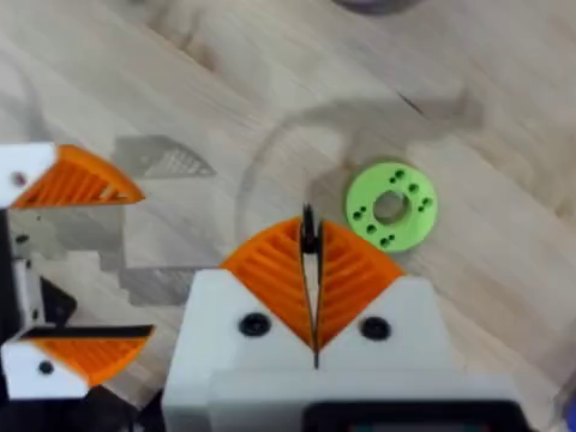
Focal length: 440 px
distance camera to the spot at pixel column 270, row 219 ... 18.0in
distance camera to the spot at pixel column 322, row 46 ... 16.6in
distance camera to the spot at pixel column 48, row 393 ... 12.0in
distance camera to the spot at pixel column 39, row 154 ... 10.7in
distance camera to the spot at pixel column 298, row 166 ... 17.5in
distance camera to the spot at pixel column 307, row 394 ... 4.1in
